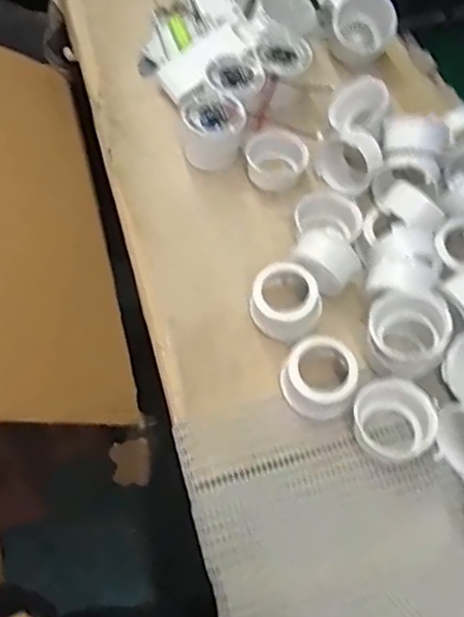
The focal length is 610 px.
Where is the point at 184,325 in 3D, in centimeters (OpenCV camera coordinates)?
(-3.7, 1.3, 47.0)

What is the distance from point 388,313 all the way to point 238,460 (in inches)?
5.93

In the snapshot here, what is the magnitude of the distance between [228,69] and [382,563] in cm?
42.1

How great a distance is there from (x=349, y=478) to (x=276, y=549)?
0.067 m

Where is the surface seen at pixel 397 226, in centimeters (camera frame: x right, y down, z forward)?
(12.3, -6.1, 46.0)

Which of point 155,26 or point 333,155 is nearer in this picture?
point 333,155

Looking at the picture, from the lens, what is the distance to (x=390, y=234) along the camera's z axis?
45.6 cm

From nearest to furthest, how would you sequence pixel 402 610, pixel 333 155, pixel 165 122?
pixel 402 610 → pixel 333 155 → pixel 165 122

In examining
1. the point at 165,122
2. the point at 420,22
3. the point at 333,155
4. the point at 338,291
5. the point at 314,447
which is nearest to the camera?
the point at 314,447

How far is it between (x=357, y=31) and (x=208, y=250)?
0.303 meters

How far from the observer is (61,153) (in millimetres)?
724

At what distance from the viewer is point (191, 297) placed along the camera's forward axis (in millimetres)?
483

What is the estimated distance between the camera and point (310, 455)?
0.419m

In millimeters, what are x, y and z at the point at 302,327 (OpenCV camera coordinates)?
(53, 14, 462)

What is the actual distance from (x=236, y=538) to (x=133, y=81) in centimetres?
43.9

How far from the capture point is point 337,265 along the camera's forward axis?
0.466 m

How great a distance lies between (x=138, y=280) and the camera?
0.485m

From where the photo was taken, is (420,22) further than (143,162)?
Yes

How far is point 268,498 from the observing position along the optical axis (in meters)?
0.402

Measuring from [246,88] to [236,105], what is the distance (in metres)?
0.027

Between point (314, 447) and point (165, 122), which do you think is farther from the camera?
point (165, 122)

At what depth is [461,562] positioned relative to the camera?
1.272ft

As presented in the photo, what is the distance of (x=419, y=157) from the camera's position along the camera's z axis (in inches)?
19.61
